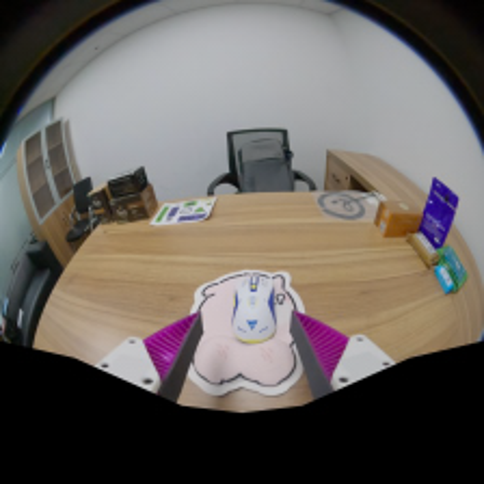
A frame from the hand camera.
<question>The white mouse @ <253, 310> — how wide is it in reality? [millimeters] Reply in plain English.</question>
<answer>Best guess: 56 millimeters.</answer>
